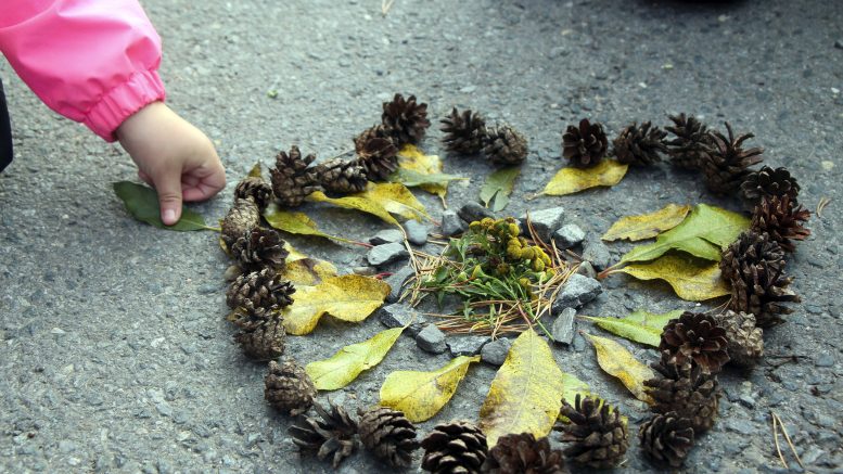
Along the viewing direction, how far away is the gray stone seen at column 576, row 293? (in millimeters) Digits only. 860
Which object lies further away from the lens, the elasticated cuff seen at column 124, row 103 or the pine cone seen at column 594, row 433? elasticated cuff
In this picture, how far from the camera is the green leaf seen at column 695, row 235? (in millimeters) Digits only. 896
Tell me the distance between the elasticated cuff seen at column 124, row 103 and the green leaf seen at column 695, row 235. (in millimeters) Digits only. 407
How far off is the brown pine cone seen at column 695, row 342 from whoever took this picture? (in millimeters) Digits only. 790
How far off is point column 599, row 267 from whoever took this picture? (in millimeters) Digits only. 892
